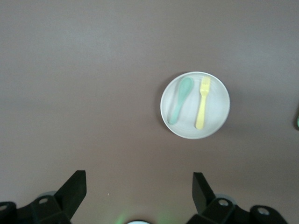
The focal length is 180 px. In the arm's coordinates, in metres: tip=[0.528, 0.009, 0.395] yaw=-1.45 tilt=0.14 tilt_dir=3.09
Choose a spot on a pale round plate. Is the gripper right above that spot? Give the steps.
Pale round plate: pixel (191, 127)
Where the gripper would land: (150, 104)
Error right in the image ≈ 0.126 m
Error up in the image ≈ -0.072 m
Image right, in the arm's axes = (cos(yaw), sin(yaw)) = (cos(-1.45), sin(-1.45)) = (0.121, -0.993)
Image up, in the arm's axes = (-sin(yaw), cos(yaw)) = (0.993, 0.121)
Move = error right · image right + error up · image up = 0.126 · (0.121, -0.993) + (-0.072) · (0.993, 0.121) = (-0.056, -0.134) m
Target = tip + move = (0.528, 0.009) + (-0.056, -0.134) = (0.472, -0.125) m
Length of the move = √((-0.056)² + (-0.134)²) = 0.145 m
Lined up (within 0.02 m)? 0.145 ≥ 0.02, so no
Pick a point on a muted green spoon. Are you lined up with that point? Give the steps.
Muted green spoon: pixel (179, 100)
Where the gripper would land: (150, 104)
Error right in the image ≈ 0.085 m
Error up in the image ≈ 0.013 m
Image right, in the arm's axes = (cos(yaw), sin(yaw)) = (cos(-1.45), sin(-1.45)) = (0.121, -0.993)
Image up, in the arm's axes = (-sin(yaw), cos(yaw)) = (0.993, 0.121)
Move = error right · image right + error up · image up = 0.085 · (0.121, -0.993) + 0.013 · (0.993, 0.121) = (0.023, -0.083) m
Target = tip + move = (0.528, 0.009) + (0.023, -0.083) = (0.551, -0.074) m
Length of the move = √(0.023² + (-0.083)²) = 0.086 m
Lined up (within 0.02 m)? 0.086 ≥ 0.02, so no
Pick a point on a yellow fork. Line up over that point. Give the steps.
Yellow fork: pixel (202, 109)
Where the gripper would land: (150, 104)
Error right in the image ≈ 0.156 m
Error up in the image ≈ -0.013 m
Image right, in the arm's axes = (cos(yaw), sin(yaw)) = (cos(-1.45), sin(-1.45)) = (0.121, -0.993)
Image up, in the arm's axes = (-sin(yaw), cos(yaw)) = (0.993, 0.121)
Move = error right · image right + error up · image up = 0.156 · (0.121, -0.993) + (-0.013) · (0.993, 0.121) = (0.006, -0.156) m
Target = tip + move = (0.528, 0.009) + (0.006, -0.156) = (0.534, -0.147) m
Length of the move = √(0.006² + (-0.156)²) = 0.156 m
Already lined up (within 0.02 m)? 0.156 ≥ 0.02, so no
